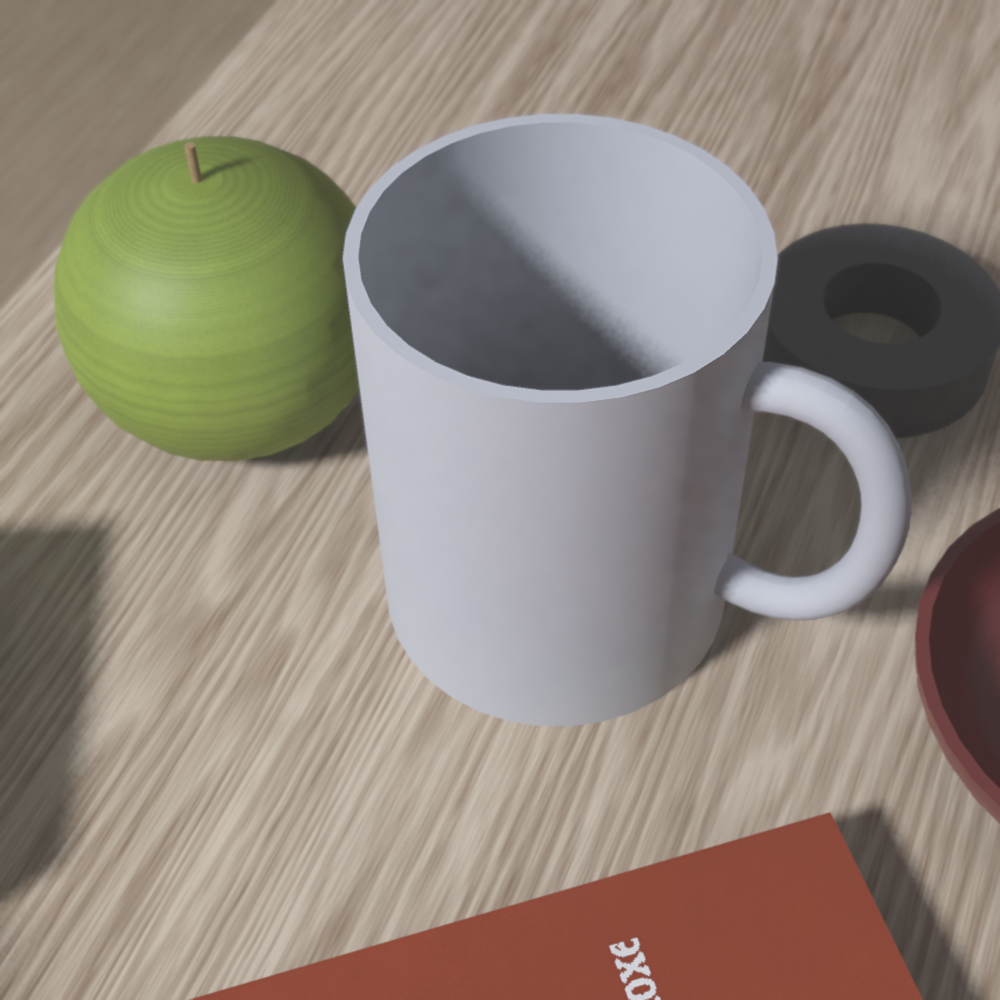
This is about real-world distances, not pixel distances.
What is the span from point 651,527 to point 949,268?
16.8 centimetres

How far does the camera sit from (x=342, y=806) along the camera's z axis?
1.138 feet

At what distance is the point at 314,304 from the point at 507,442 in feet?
0.33

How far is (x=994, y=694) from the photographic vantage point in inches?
14.02

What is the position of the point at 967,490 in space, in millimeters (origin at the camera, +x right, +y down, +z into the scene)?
(122, -2, 402)

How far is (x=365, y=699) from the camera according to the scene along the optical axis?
0.36 m

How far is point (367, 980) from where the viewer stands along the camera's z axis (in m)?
0.30

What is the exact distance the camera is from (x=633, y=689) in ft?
1.16

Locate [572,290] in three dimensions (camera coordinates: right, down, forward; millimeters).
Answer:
(17, -49, 363)

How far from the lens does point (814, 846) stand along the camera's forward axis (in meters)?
0.32

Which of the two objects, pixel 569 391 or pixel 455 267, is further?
pixel 455 267

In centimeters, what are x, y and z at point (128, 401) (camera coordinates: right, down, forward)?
(-9.0, -2.4, 37.2)

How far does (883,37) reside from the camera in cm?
53.3

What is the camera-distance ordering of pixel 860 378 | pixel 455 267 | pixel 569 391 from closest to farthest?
1. pixel 569 391
2. pixel 455 267
3. pixel 860 378

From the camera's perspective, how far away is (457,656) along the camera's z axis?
13.74 inches

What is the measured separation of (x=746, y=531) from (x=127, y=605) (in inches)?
6.20

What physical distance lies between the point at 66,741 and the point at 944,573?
0.675 ft

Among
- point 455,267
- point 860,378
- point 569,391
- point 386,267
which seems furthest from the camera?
point 860,378

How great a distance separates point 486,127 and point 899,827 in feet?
0.58

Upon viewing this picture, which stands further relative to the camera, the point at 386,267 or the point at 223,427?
the point at 223,427

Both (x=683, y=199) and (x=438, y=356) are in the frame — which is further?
(x=438, y=356)

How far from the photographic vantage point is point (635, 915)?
1.021 feet

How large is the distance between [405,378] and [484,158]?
0.224ft
